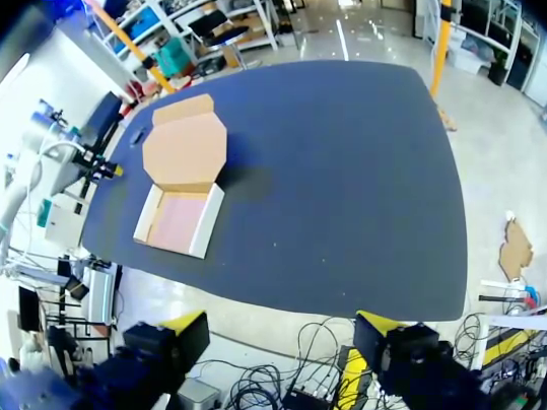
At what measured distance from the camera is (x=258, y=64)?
5.304 ft

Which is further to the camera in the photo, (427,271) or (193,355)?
(427,271)

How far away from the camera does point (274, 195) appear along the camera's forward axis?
1.301 ft

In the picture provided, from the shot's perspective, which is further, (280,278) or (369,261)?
(280,278)

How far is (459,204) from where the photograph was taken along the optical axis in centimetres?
28.5

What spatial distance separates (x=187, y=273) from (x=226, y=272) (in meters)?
0.093

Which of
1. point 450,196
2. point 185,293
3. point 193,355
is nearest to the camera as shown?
point 193,355

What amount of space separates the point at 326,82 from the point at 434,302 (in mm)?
567

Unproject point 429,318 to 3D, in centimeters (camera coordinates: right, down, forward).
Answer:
(24.8, 16.8, 23.1)

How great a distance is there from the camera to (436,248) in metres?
0.272

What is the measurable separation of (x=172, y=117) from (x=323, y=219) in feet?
1.247

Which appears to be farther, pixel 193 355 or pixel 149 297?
pixel 149 297

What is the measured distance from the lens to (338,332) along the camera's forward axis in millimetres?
855

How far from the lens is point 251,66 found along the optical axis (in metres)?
1.626

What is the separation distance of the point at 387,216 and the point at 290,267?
183 mm

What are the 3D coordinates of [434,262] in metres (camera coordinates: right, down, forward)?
(0.263, 0.084, 0.264)

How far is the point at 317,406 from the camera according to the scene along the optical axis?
0.633m

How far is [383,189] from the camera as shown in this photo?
13.44 inches

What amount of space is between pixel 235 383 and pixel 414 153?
1187 millimetres

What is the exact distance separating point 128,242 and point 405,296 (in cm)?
64.6

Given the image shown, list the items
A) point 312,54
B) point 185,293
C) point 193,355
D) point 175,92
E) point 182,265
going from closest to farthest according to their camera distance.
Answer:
point 193,355 < point 182,265 < point 175,92 < point 185,293 < point 312,54

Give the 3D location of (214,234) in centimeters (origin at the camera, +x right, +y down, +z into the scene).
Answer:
(-11.4, 5.6, 40.0)

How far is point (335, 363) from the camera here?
76.9cm
